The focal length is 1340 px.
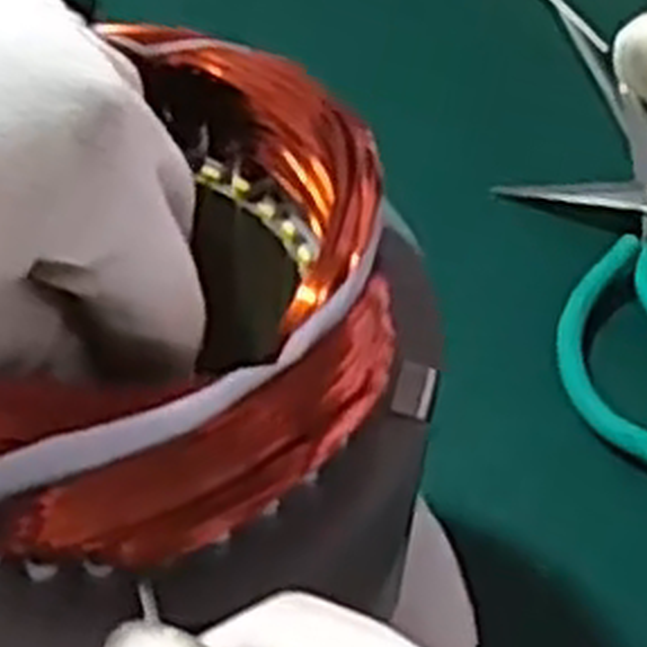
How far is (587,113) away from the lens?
0.636m

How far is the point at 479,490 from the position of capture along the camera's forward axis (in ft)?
1.429

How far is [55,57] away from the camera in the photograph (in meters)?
0.215

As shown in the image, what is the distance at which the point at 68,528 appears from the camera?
0.805 feet

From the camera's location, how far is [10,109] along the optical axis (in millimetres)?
207

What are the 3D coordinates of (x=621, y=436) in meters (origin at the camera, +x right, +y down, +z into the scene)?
(0.100, 0.038, 0.449)

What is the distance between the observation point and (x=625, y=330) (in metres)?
0.481

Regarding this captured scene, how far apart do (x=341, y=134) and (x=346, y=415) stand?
5.9cm

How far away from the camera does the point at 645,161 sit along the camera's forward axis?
52.6 cm

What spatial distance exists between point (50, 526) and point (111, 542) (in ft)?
0.037

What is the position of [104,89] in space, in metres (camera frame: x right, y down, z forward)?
(-0.036, -0.038, 0.218)

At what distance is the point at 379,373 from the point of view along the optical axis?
0.267m

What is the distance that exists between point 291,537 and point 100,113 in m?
0.097

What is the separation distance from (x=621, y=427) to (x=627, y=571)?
1.97 inches

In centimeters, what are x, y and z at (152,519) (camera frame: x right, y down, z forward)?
(-3.1, 3.5, 24.6)

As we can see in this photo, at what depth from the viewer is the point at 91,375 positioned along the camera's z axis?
259 mm

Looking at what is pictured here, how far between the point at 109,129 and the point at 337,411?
72 mm

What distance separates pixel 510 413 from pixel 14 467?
0.829ft
